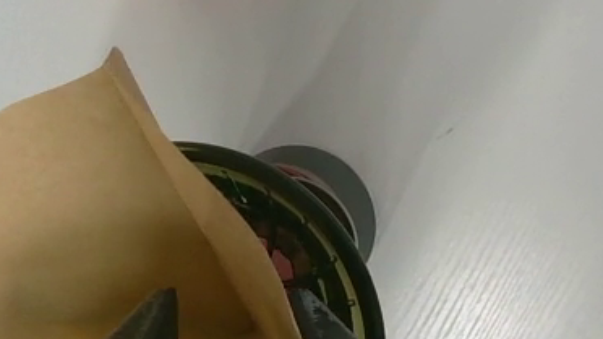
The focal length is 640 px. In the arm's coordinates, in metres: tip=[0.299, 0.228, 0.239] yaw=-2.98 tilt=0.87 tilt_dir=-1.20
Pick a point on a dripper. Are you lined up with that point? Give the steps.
Dripper: pixel (316, 240)
Going straight down, the gripper lands at: (327, 241)
Error right in the picture ≈ 0.018 m
Error up in the picture ≈ 0.013 m
Picture right, in the arm's axes = (cos(yaw), sin(yaw)) = (cos(-2.98), sin(-2.98)) = (-0.987, -0.161)
Picture up, in the arm's axes = (-sin(yaw), cos(yaw)) = (0.161, -0.987)
Move = error right * picture right + error up * picture up = 0.018 * (-0.987, -0.161) + 0.013 * (0.161, -0.987) = (-0.016, -0.016) m
Target = tip + move = (0.299, 0.228) + (-0.016, -0.016) = (0.283, 0.212) m
Distance to move = sqrt((-0.016)^2 + (-0.016)^2) = 0.023 m
Lined up (within 0.02 m)? 0.023 >= 0.02, so no
